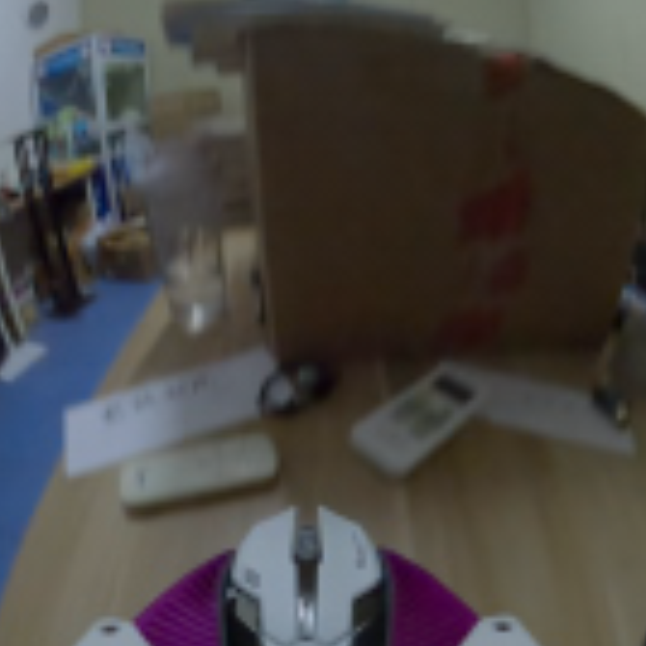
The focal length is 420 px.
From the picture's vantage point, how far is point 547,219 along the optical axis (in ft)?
1.153

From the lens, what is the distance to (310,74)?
0.904ft

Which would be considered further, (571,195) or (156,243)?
(156,243)

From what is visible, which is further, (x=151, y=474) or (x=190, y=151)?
(x=190, y=151)

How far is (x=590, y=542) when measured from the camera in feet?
0.753

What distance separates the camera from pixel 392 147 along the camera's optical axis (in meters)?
0.310

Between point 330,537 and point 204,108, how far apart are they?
11.260 feet

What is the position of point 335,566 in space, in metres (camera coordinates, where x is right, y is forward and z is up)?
(0.004, 0.106, -0.069)

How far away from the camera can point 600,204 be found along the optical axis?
34.8 cm

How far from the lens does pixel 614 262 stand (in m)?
0.388

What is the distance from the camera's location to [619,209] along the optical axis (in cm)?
35.3

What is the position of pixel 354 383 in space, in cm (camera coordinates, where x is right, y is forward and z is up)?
(3.0, 39.1, -5.5)

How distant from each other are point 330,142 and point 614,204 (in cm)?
30.1

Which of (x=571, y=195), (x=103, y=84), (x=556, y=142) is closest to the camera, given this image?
(x=556, y=142)

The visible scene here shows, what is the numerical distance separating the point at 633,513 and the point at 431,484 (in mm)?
184

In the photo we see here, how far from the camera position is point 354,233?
1.137ft

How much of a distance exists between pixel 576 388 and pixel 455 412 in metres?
0.168

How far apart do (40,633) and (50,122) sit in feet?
11.473

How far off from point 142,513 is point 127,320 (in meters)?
1.974

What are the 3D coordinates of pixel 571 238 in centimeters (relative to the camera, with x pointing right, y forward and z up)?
(24.8, 36.5, 9.6)

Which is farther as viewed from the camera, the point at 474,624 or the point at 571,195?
the point at 571,195

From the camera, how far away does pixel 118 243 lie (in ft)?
7.878

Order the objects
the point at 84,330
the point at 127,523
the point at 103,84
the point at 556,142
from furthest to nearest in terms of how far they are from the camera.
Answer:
the point at 103,84, the point at 84,330, the point at 556,142, the point at 127,523
